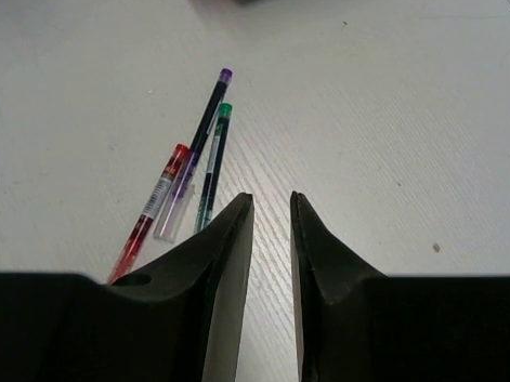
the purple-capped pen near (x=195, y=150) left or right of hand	left
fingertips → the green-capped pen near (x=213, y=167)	171 mm
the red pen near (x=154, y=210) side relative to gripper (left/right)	left
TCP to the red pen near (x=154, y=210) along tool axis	77 mm
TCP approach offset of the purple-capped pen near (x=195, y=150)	122 mm
